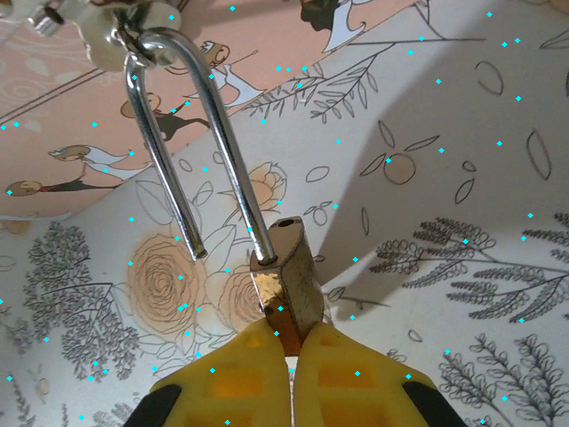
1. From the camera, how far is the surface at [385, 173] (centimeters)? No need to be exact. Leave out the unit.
11
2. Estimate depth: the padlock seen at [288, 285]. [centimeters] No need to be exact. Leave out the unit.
8
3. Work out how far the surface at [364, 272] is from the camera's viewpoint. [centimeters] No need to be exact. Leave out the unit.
11
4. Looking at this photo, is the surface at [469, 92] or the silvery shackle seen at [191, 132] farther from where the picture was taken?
silvery shackle seen at [191, 132]
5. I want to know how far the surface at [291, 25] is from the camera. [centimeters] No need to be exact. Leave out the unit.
10
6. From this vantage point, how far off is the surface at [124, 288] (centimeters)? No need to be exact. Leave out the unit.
15
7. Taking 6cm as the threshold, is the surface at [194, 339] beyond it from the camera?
Yes.
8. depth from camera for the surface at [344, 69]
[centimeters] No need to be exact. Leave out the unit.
11
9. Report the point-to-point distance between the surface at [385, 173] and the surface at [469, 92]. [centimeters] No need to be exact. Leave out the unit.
3
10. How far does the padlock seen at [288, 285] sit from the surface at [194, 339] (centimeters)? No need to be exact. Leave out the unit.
7
